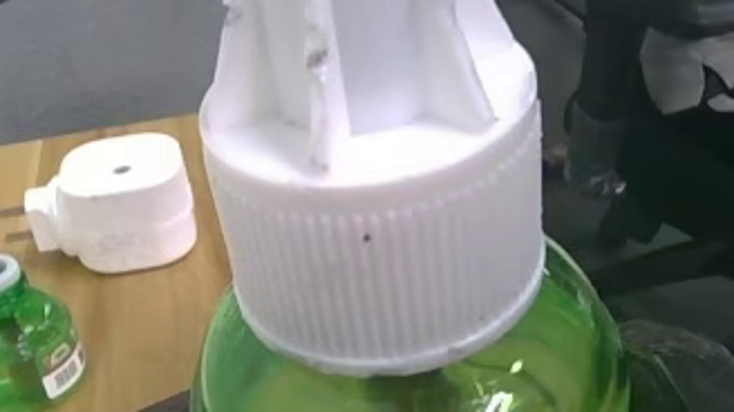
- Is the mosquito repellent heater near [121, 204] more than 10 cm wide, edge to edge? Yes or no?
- no
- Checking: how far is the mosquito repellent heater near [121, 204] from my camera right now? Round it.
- approx. 38 cm
